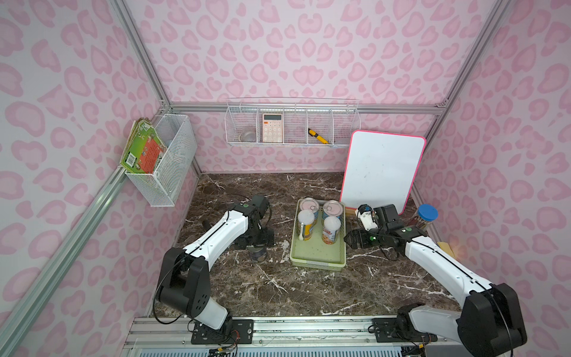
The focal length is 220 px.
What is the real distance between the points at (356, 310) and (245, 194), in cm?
71.2
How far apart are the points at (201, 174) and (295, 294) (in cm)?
81.8
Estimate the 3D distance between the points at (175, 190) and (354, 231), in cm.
68.5
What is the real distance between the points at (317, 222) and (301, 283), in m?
0.284
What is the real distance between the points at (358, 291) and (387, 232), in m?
0.292
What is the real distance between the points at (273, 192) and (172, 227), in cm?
49.9
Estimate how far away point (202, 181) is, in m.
1.203
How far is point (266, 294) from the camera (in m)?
0.829
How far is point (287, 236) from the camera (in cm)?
98.0
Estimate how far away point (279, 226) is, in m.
1.017
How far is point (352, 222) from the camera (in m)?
1.022
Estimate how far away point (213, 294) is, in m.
0.831
